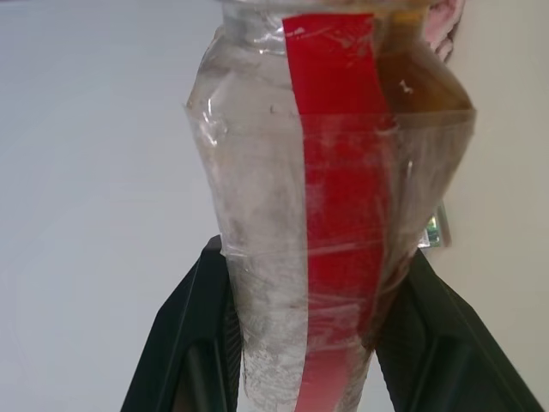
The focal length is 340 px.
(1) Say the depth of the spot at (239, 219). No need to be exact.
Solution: 6 cm
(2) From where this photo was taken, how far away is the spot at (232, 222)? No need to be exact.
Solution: 6 cm
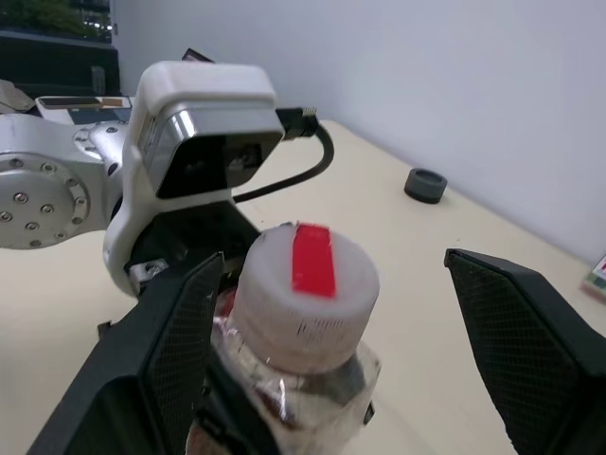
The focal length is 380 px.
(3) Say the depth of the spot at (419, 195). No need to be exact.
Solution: 65 cm
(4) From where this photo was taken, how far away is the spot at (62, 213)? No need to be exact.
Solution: 19 cm
